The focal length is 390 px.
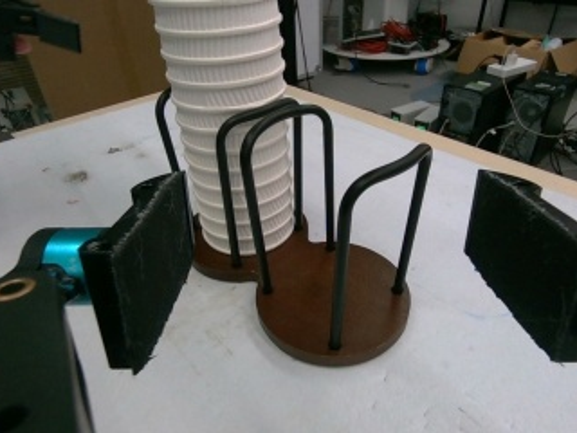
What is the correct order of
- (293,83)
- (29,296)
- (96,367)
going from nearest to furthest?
1. (29,296)
2. (96,367)
3. (293,83)

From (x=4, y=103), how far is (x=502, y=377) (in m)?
2.42

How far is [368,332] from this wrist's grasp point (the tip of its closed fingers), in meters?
0.15

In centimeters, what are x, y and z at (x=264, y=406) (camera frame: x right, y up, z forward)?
(-1.4, -10.8, 22.2)

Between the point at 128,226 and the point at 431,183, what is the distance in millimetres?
374

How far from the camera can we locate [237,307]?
0.925ft

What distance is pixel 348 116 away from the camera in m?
0.58

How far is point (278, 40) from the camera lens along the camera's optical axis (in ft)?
0.80

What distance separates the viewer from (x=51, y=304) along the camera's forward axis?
0.202ft

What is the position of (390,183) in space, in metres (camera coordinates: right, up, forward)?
(0.106, 0.035, 0.406)

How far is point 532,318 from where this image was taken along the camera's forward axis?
8.1cm

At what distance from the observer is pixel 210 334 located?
0.866 feet

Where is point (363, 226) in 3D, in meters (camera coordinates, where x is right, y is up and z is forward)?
(0.067, -0.009, 0.350)

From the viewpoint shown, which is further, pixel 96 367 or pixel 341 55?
pixel 341 55

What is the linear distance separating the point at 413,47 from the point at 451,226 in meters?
2.78

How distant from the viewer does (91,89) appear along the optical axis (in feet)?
5.91

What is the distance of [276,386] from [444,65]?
10.431 ft

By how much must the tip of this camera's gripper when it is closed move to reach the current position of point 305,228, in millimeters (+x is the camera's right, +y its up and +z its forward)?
(3, -4, 222)

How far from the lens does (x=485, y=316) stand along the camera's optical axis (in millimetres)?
263

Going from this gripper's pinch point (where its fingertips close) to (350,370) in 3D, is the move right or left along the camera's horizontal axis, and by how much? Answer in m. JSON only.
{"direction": "right", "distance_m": 0.026}

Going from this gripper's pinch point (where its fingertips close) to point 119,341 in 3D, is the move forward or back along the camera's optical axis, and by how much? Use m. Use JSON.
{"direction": "back", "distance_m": 0.039}

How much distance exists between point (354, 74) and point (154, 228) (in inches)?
116.08

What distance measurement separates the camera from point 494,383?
22.5 cm

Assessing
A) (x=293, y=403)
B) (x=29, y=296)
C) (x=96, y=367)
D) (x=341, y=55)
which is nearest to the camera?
(x=29, y=296)

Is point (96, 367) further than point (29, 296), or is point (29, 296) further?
point (96, 367)

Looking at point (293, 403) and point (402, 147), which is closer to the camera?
point (293, 403)

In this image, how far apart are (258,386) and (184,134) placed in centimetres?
16.9
